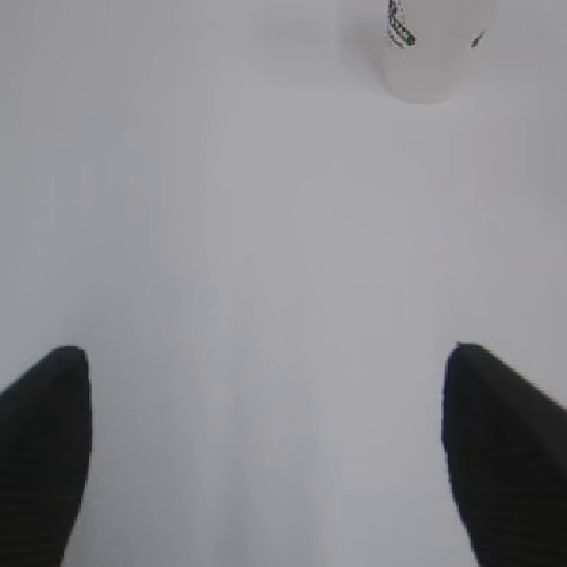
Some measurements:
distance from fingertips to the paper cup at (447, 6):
36.9 cm
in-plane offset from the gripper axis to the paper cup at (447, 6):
11.8 cm to the right, 4.7 cm up
